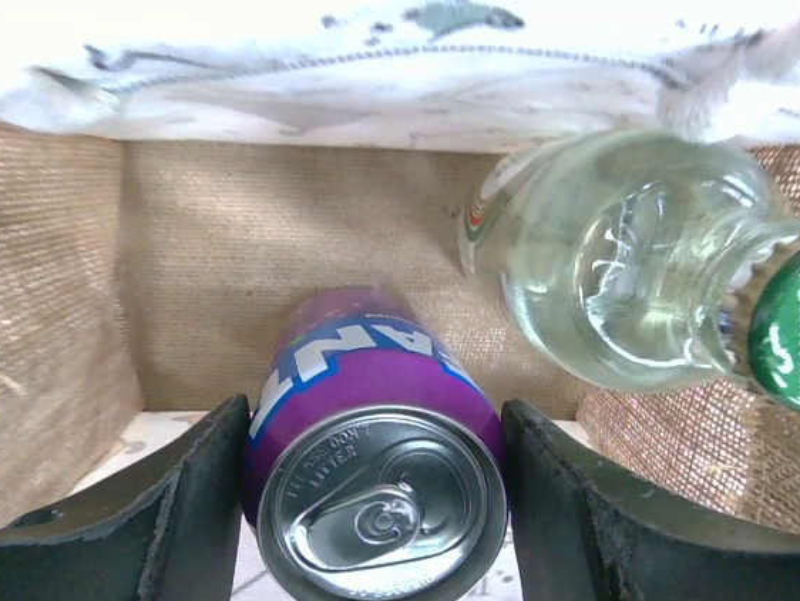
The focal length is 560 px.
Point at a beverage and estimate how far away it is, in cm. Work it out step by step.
Pixel: (375, 497)
Edges: (246, 455), (504, 455)
Apparent span = 504 - 246 = 258 px
True span: about 5.6 cm
Distance from the camera = focal length * true span / apparent span = 560 * 5.6 / 258 = 12.2 cm
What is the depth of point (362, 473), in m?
0.114
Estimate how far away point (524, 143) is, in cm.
19.9
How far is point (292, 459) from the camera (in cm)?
11.1
